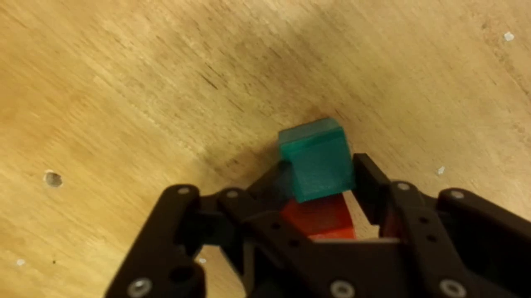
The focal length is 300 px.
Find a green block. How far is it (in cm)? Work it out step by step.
Pixel: (319, 163)
Edge pixels: (306, 123), (327, 195)
Apparent size = √((327 − 306)² + (195 − 123)²) = 75 px
Physical size ≈ 4.2 cm
Distance from the camera = focal length × physical size / apparent size = 300 × 4.2 / 75 = 16.8 cm
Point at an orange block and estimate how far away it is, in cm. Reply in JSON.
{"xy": [325, 215], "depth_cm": 15.9}
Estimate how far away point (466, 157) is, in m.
0.18
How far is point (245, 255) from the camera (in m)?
0.10
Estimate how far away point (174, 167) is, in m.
0.19
